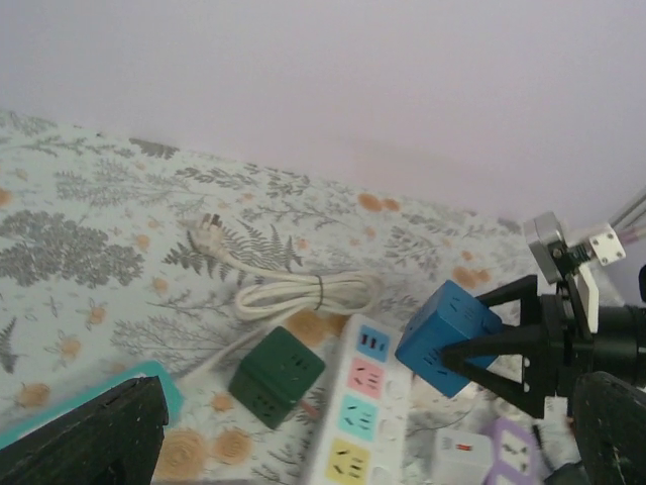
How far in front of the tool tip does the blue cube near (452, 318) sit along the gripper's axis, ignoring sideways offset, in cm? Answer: 20.6 centimeters ahead.
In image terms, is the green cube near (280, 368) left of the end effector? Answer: Yes
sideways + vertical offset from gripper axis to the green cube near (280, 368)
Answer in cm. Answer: It's 6.9 centimeters left and 17.4 centimeters down in the gripper's frame.
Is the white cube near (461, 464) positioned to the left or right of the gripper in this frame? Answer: It's right for the white cube near (461, 464).
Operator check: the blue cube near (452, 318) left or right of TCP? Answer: I'm going with right.
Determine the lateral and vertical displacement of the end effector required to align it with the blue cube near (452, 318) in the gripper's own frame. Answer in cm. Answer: The in-plane displacement from the gripper axis to the blue cube near (452, 318) amounts to 6.7 centimeters right and 12.3 centimeters down.
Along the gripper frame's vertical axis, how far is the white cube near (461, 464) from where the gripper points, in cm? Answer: The TCP, moving up or down in the gripper's frame to center on the white cube near (461, 464), needs to go 26.5 centimeters down.
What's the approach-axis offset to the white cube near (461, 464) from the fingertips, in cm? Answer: 19.1 centimeters more.
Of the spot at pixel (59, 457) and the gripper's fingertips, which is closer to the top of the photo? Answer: The gripper's fingertips are nearer the top of the photo than the spot at pixel (59, 457).
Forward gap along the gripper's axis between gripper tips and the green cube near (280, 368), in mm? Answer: The green cube near (280, 368) is 209 millimeters ahead.
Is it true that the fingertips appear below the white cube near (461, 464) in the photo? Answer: No.
